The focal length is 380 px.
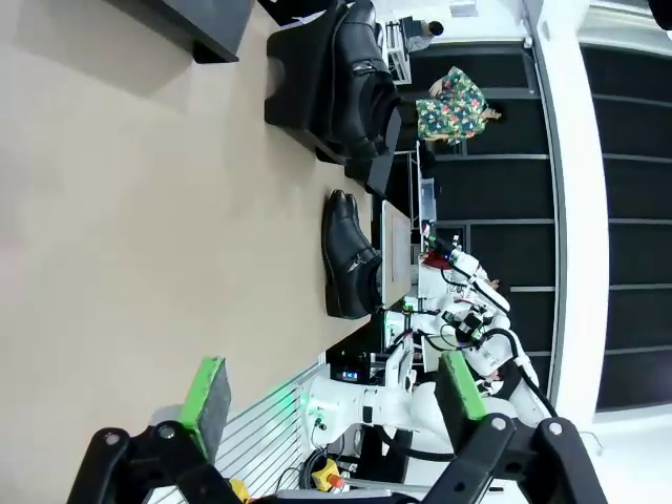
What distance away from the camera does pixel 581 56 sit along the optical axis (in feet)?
11.930

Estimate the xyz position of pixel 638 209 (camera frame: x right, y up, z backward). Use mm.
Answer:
(3707, 590, -3574)

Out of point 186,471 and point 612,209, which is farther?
point 612,209

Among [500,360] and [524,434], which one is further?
[500,360]

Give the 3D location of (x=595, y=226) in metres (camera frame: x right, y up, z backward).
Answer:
(3.104, 0.375, -3.791)

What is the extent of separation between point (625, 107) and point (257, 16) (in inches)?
197.53

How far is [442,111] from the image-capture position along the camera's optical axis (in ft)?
9.438

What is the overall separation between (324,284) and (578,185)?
4.327 meters

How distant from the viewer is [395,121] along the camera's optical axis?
100.2 cm

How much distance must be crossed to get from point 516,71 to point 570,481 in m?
5.468

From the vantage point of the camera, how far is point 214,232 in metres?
0.420

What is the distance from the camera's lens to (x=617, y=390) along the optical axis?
3.769 meters

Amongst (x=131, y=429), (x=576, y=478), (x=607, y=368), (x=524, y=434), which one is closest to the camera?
(x=576, y=478)

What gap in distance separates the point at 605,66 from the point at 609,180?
1.512 meters

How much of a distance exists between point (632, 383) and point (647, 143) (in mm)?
3078

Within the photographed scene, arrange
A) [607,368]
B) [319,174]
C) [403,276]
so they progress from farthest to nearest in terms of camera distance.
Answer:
1. [607,368]
2. [403,276]
3. [319,174]

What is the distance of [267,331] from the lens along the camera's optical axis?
0.537 metres

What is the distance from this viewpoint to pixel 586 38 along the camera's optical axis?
11.558ft

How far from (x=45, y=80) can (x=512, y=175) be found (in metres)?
5.018

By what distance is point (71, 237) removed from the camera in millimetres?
236

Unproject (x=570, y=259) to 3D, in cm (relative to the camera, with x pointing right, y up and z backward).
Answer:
(279.2, -2.5, -392.9)

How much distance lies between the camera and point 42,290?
0.686 feet

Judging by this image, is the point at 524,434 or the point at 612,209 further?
the point at 612,209
